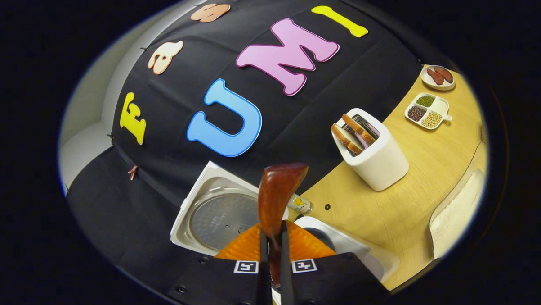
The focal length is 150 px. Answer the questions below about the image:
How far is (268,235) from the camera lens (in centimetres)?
9.9

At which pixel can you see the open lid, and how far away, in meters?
(222, 219), 0.260 meters

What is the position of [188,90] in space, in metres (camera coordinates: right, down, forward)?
(-0.381, -0.330, 0.529)

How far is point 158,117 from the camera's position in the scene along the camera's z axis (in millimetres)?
548

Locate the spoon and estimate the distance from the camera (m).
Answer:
[278, 190], 0.090 m

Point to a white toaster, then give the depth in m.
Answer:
(379, 161), 0.233 m

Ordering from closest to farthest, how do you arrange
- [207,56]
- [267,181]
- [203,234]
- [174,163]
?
[267,181] < [203,234] < [207,56] < [174,163]

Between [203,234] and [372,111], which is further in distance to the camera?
[372,111]

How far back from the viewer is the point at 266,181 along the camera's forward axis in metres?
0.089

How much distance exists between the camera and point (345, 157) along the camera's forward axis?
0.306 meters

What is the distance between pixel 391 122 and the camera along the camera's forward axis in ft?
1.242

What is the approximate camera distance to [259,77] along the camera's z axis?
48.6 centimetres

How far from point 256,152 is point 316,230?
1.466 ft

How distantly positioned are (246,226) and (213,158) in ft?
1.376

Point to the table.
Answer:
(415, 203)

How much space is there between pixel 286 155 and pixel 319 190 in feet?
0.739

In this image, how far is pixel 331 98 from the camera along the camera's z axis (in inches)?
19.30

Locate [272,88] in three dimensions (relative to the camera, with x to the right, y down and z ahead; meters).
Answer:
(0.006, -0.281, 0.503)

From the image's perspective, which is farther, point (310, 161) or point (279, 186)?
point (310, 161)

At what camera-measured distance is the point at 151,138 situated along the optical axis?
56.2 centimetres

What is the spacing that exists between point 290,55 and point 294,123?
31.6 cm
